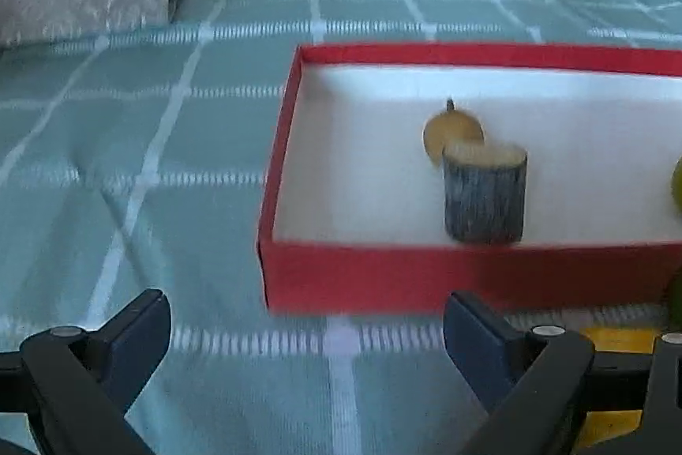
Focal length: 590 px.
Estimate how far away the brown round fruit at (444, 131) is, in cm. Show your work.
True size ≈ 2.7 cm
Endpoints: (424, 143), (473, 116)
Size in the image = √((473 - 424)² + (143 - 116)²) = 56 px
Distance from the camera = focal length × true size / size in the image = 590 × 2.7 / 56 = 28.4 cm
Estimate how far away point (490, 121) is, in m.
0.325
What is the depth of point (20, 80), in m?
0.413
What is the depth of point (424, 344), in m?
0.195
